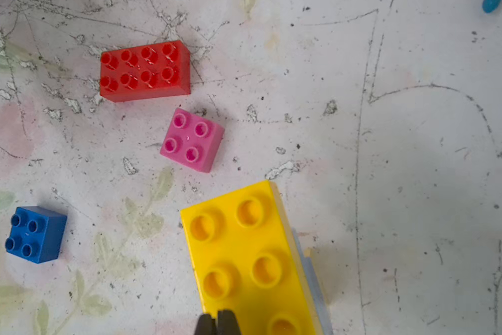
true width of the pink brick seen at 194,136: 35 mm
the dark blue square brick seen at 38,225 physical width: 36 mm
camera depth of the oblong yellow studded plastic brick seen at 247,264: 102 mm
the dark blue square brick seen at 38,225 z-depth: 237 mm
